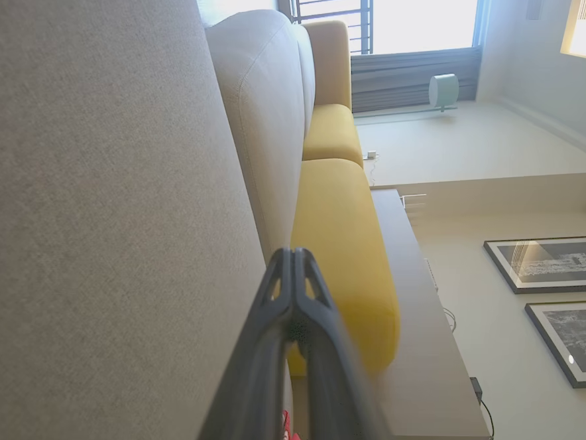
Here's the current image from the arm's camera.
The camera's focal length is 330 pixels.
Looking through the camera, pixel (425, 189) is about 83.1 inches away.
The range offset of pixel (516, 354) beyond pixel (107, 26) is 44.4 inches.
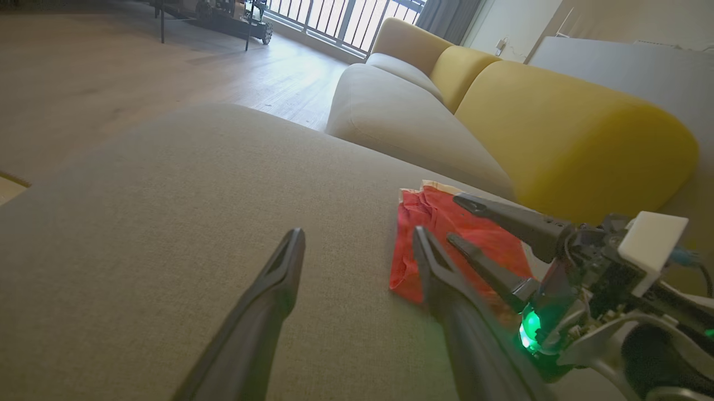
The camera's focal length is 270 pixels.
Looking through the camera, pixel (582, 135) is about 27.7 inches away.
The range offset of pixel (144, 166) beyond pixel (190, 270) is 2.7 inches.
